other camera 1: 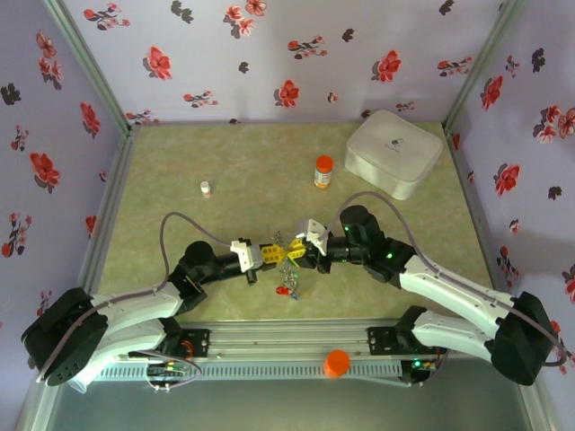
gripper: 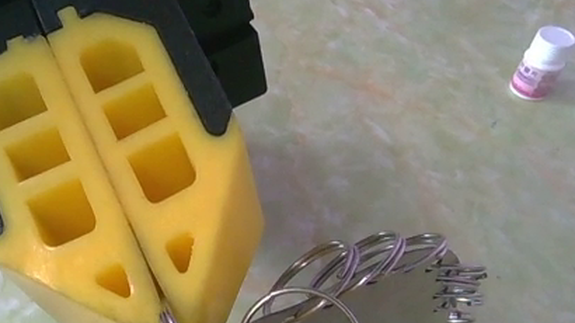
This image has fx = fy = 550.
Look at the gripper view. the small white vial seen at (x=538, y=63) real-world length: 57 mm.
